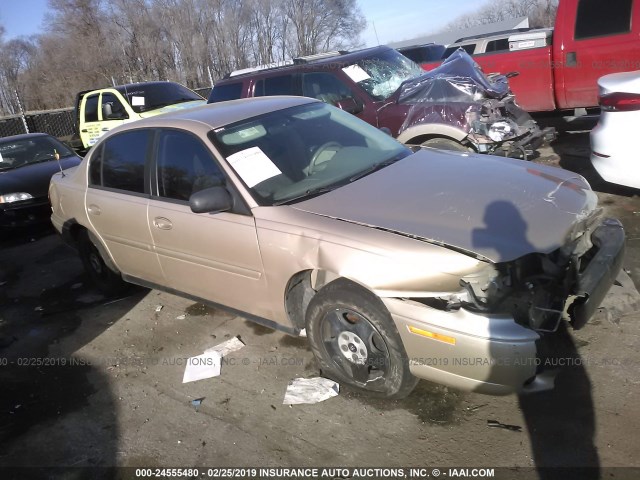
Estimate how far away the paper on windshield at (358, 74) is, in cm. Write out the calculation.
Endpoints: (342, 68), (370, 77)
Real size ≈ 38.4 cm
Size in the image = √((370 − 342)² + (77 − 68)²) = 29 px
Focal length ≈ 520 px
Depth = focal length × real size ÷ size in the image = 520 × 38.4 ÷ 29 = 688.6 cm
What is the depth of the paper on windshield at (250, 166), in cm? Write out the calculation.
Endpoints: (226, 158), (281, 173)
Real size ≈ 37.8 cm
Size in the image = √((281 − 226)² + (173 − 158)²) = 57 px
Depth = focal length × real size ÷ size in the image = 520 × 37.8 ÷ 57 = 344.8 cm
